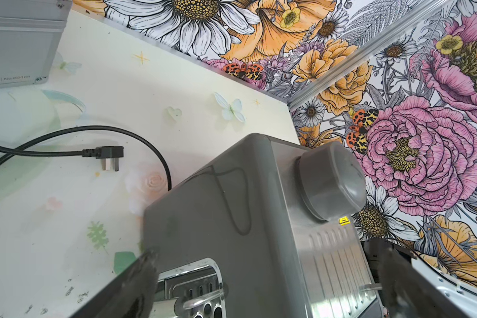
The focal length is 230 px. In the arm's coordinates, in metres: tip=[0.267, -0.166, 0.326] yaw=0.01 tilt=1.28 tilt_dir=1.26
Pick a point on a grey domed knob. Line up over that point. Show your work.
Grey domed knob: at (329, 169)
Where the gripper would land: (73, 307)
Gap right in the picture: about 0.100 m
Gap up in the picture: about 0.093 m
Picture right, in the arm's axes = (cos(yaw), sin(yaw)) = (cos(0.01), sin(0.01)) = (1.000, 0.010)
Picture up, in the arm's axes = (-sin(yaw), cos(yaw)) = (-0.010, 1.000)
Move = gap right * picture right + gap up * picture up = 0.100 * (1.000, 0.010) + 0.093 * (-0.010, 1.000) = (0.099, 0.094) m
Goal = tip + move = (0.267, -0.166) + (0.099, 0.094) = (0.366, -0.072) m
Distance to move = sqrt(0.099^2 + 0.094^2) = 0.137 m
Lined up before moving (within 0.02 m)? 0.137 >= 0.02, so no
